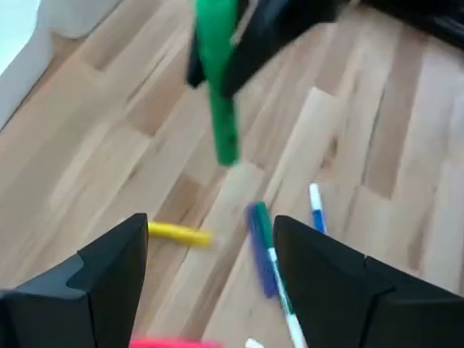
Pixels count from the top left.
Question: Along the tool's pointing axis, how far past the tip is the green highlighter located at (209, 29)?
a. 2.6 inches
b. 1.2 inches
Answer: a

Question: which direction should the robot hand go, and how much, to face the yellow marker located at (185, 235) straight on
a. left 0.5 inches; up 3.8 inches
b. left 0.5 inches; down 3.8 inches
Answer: b

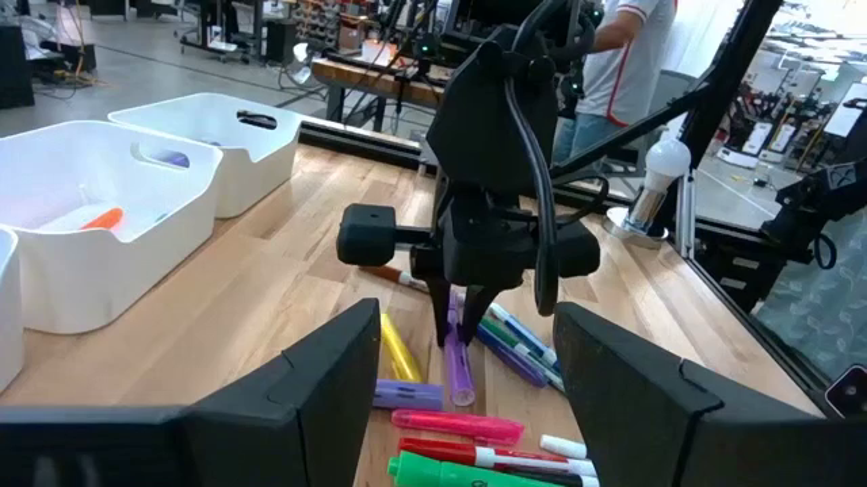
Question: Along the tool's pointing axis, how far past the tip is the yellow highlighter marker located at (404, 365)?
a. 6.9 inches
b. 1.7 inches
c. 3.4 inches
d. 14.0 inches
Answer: a

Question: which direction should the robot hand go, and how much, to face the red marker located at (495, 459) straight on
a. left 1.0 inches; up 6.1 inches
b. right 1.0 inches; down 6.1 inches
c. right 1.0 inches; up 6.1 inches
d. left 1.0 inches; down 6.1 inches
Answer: b

